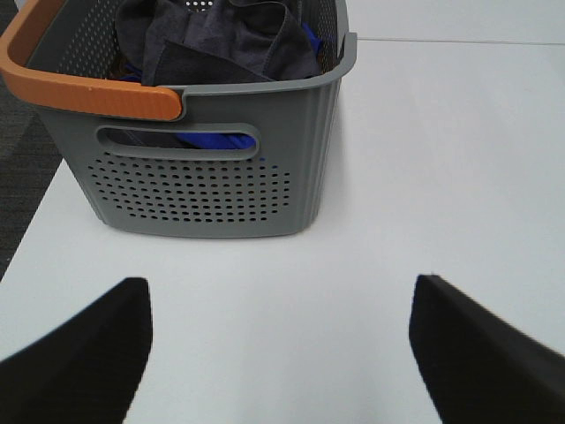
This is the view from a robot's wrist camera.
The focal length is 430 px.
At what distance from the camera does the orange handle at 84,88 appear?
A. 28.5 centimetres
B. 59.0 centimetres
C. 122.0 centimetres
A. 28.5 centimetres

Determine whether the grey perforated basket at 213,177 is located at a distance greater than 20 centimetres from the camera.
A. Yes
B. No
A. Yes

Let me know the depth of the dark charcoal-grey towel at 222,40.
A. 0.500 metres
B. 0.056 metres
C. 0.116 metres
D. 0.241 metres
A. 0.500 metres

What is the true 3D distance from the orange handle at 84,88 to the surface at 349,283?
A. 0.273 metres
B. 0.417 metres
A. 0.273 metres

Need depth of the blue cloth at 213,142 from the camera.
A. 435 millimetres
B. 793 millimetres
A. 435 millimetres

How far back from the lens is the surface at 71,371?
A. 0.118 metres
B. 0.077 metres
B. 0.077 metres

